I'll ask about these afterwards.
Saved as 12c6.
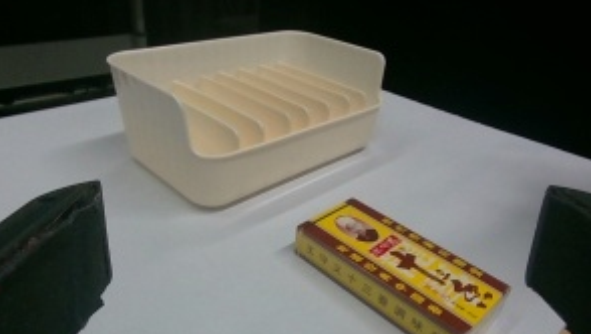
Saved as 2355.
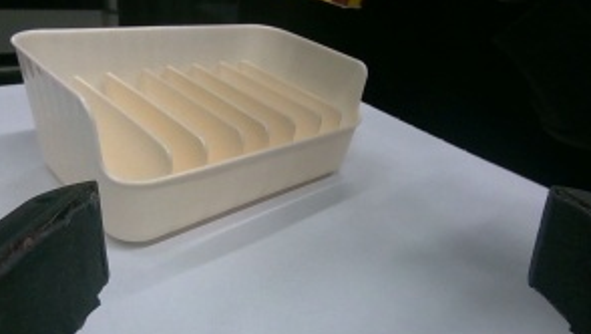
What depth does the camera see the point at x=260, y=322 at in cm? 22.7 cm
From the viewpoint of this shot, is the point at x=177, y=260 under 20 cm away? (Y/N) N
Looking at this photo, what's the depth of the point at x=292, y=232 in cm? 30.1 cm
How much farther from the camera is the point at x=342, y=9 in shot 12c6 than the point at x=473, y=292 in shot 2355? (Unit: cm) 89.9 cm
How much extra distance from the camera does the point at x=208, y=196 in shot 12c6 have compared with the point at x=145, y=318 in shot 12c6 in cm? 8.6 cm
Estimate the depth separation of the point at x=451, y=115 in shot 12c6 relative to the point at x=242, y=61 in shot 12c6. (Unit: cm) 11.1 cm
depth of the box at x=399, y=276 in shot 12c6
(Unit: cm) 25.4 cm
